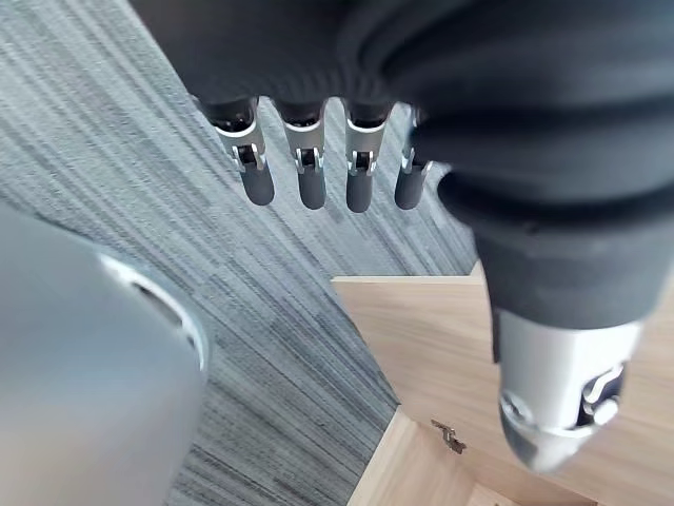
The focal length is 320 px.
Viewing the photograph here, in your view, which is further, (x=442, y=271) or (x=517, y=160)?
(x=442, y=271)

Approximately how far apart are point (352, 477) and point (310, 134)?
85.0 centimetres

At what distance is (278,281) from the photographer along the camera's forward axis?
665 mm

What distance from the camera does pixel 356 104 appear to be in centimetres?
11.2

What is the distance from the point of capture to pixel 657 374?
1.025 ft

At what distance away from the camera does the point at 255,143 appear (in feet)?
0.414

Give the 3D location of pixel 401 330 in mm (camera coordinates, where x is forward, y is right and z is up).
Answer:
(595, 102, -125)

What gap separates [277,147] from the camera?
0.670 meters

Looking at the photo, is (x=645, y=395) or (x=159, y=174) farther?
(x=159, y=174)

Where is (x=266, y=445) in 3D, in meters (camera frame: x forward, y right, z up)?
(0.641, -0.160, -0.363)

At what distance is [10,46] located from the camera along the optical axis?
1.416ft

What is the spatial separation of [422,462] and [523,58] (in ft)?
3.129

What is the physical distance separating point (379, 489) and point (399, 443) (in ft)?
0.352

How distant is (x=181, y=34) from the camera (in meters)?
0.050

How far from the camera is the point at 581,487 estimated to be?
1.644 ft

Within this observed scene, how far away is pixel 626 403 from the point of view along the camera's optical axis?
35.5 cm

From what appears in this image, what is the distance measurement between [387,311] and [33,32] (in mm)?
689

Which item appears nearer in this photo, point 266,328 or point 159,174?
point 159,174

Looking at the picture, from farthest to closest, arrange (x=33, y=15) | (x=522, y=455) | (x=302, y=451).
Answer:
(x=302, y=451) > (x=33, y=15) > (x=522, y=455)

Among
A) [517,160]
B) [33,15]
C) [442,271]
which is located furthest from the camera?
[442,271]

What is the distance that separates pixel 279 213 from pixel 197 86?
61.9cm

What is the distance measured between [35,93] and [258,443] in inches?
26.72

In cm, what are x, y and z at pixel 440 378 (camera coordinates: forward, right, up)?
(60.2, 17.5, -21.7)
